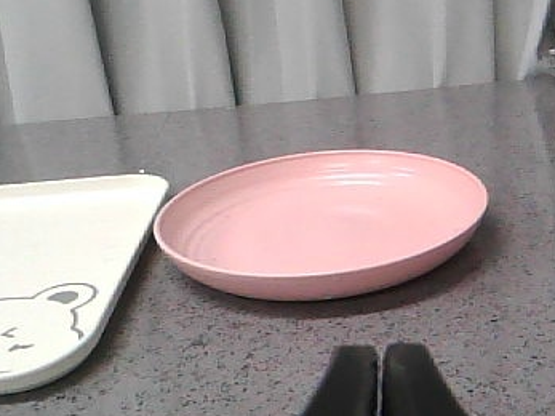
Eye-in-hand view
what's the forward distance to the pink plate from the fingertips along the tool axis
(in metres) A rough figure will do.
about 0.36 metres
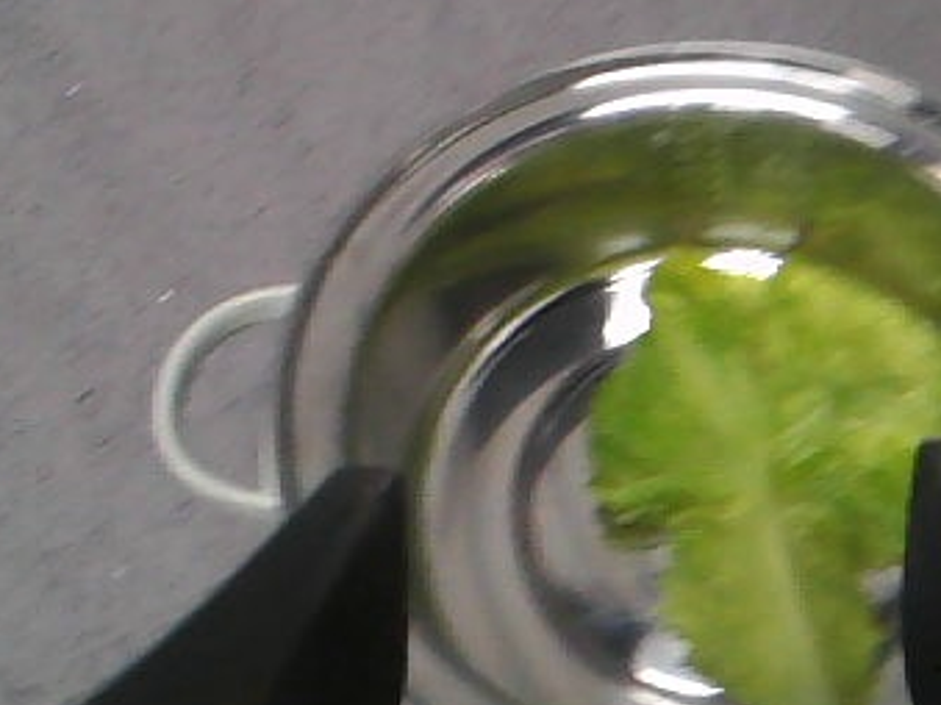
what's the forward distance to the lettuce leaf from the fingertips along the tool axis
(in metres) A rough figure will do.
about 0.26 metres
